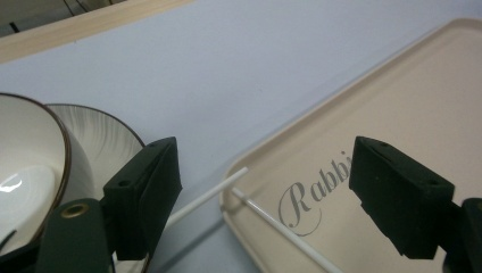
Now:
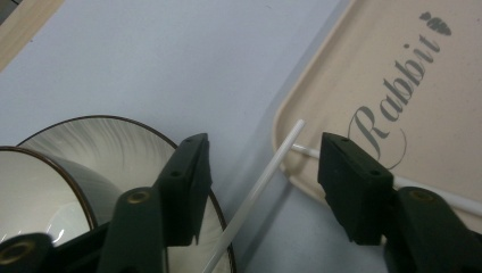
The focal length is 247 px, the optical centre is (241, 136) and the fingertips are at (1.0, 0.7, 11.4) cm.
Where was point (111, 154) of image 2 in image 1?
[93, 143]
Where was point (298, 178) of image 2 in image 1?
[231, 218]
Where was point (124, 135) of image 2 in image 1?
[111, 133]
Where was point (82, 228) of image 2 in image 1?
[38, 191]
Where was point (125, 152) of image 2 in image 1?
[105, 146]
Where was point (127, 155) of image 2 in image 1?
[106, 149]
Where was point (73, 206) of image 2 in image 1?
[43, 169]
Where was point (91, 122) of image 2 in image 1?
[92, 113]
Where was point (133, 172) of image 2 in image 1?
[103, 164]
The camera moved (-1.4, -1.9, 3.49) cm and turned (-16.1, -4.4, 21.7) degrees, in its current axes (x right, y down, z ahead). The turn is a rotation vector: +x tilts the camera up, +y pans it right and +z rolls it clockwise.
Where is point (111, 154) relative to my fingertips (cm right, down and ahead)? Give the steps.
Same point in image 1: (93, 143)
Lens distortion: small
Corrected for the turn = (93, 143) rotated by (16.1, 4.4, -21.7) degrees = (117, 125)
Disparity in y = 125 - 154 = -29 px
Pixels from centre = 125 - 136 = -11 px
Depth = (focal length · move down - pixels from centre · move ahead) / disparity = (247 · (-1.9) - (-11) · 3.49) / (-29) = (-469.3 - (-38.39)) / (-29) = -430.91 / (-29) = 14.9 cm
Right of the camera = (x - centre x) · depth / focal length = (111 - 241) · 14.9 / 247 = -7.8 cm
Down from the camera = (y - centre y) · depth / focal length = (154 - 136) · 14.9 / 247 = 1.1 cm
From the fingertips = (right, down, depth) - fingertips = (-7.8, 1.1, 14.9) - (1.0, 0.7, 11.4) = (-8.8, 0.4, 3.5) cm
Is that point where the fingertips would close? no
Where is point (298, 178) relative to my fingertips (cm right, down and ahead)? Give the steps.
Same point in image 1: (231, 218)
Lens distortion: small
Corrected for the turn = (231, 218) rotated by (16.1, 4.4, -21.7) degrees = (267, 142)
Disparity in y = 142 - 178 = -36 px
Pixels from centre = 142 - 136 = 6 px
Depth = (focal length · move down - pixels from centre · move ahead) / disparity = (247 · (-1.9) - 6 · 3.49) / (-36) = (-469.3 - 20.94) / (-36) = -490.24 / (-36) = 13.6 cm
Right of the camera = (x - centre x) · depth / focal length = (298 - 241) · 13.6 / 247 = 3.1 cm
Down from the camera = (y - centre y) · depth / focal length = (178 - 136) · 13.6 / 247 = 2.3 cm
From the fingertips = (right, down, depth) - fingertips = (3.1, 2.3, 13.6) - (1.0, 0.7, 11.4) = (2.1, 1.6, 2.2) cm
Is that point where the fingertips would close? no
